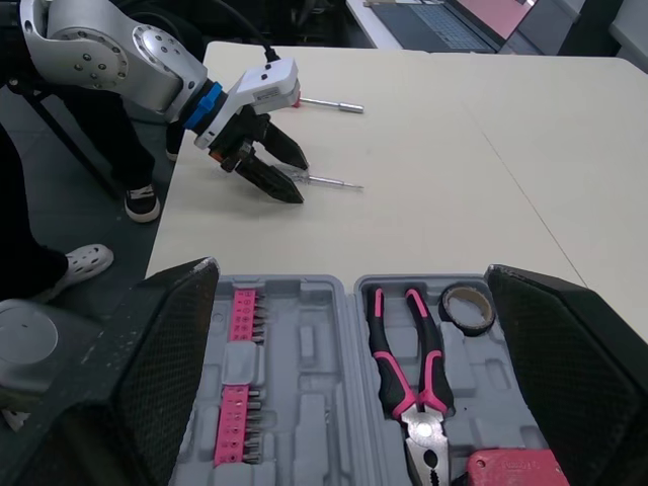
How far does the spot at (x=195, y=275) lie from the point of view of this shot? Roughly is fine. Answer in a sentence.
Answer: I'd say 9 centimeters.
How far back from the lens is the tape roll @ (x=465, y=307)? Roughly is fine. Answer in a sentence.
Answer: I'd say 32 centimeters.
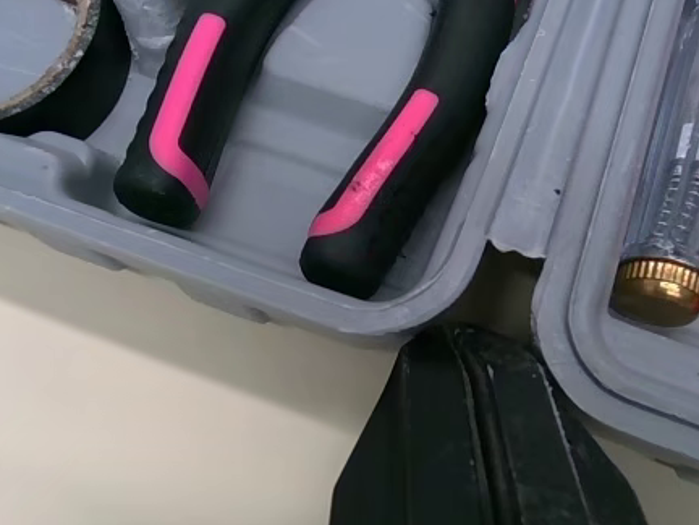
How far does the tool case @ (x=301, y=96) lie from the point of view of this shot? Roughly is fine. Answer in a sentence.
Answer: I'd say 11 centimeters.
How far back from the lens is the spot at (x=319, y=329)? Roughly is fine. Answer in a sentence.
Answer: I'd say 8 centimeters.
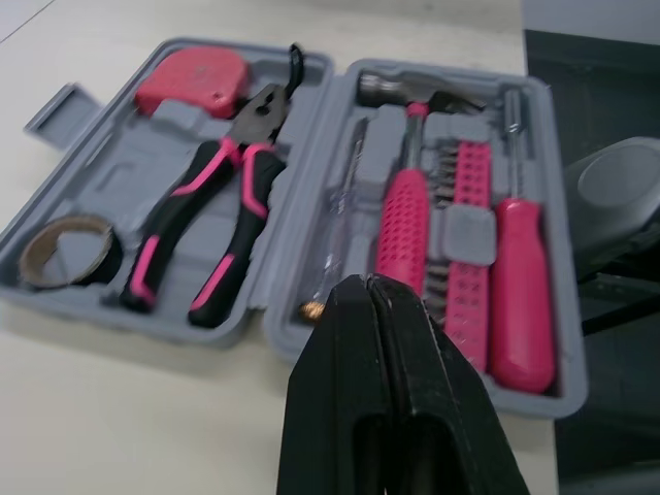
How far does the pink tape measure @ (x=202, y=87) lie from the point of view of this shot? Roughly is fine. Answer in a sentence.
Answer: I'd say 24 centimeters.
How far back from the lens is the pink-handled hammer @ (x=407, y=195)? Roughly is fine. Answer in a sentence.
Answer: I'd say 20 centimeters.
